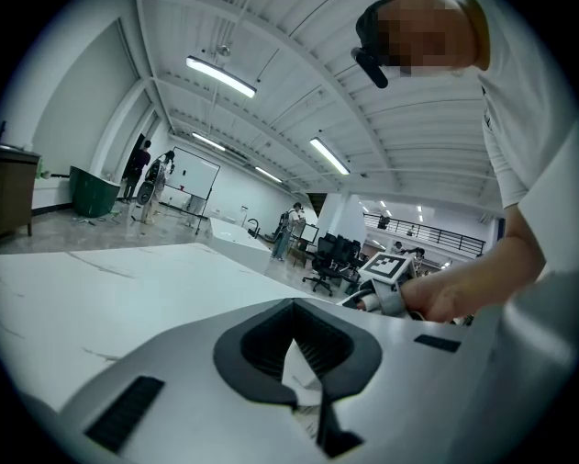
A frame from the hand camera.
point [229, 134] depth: 12 ft
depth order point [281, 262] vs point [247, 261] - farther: point [281, 262]
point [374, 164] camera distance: 9 ft
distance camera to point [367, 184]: 12 ft
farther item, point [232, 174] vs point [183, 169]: point [232, 174]
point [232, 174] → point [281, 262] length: 12 ft
